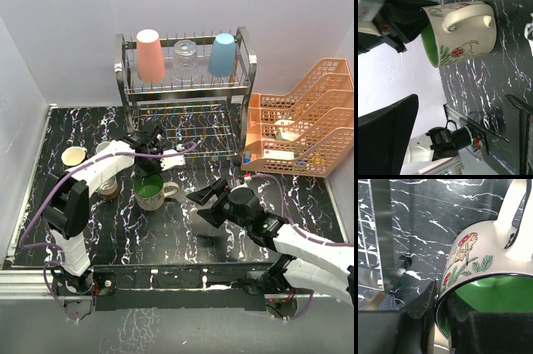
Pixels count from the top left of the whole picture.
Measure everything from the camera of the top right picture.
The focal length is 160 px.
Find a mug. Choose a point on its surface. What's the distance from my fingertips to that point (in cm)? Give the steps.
Where the fingertips would meet: pixel (460, 97), depth ≈ 14.9 cm
Mug: pixel (465, 29), depth ≈ 25.0 cm
Ahead = object depth − fingertip depth = 25.0 − 14.9 = 10.1 cm
Right of the fingertips ≈ 0.2 cm
Down from the fingertips ≈ -9.5 cm
Straight-line distance = √(ahead² + right² + down²) = √(10.1² + 0.2² + (-9.5)²) = 13.9 cm
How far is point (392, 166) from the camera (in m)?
0.097
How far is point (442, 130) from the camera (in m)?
0.487
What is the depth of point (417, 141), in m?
0.437
